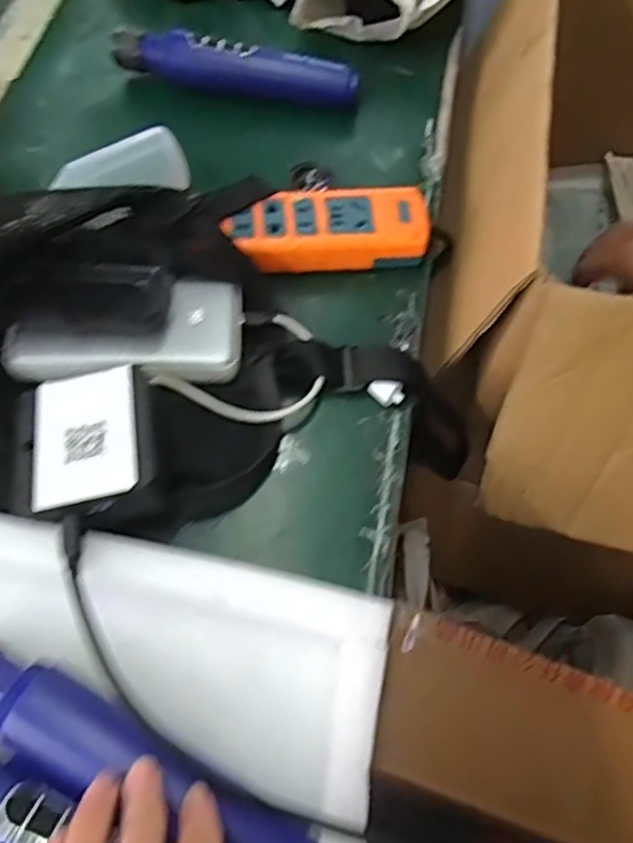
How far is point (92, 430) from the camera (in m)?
0.344
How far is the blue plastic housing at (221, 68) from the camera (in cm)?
51.4
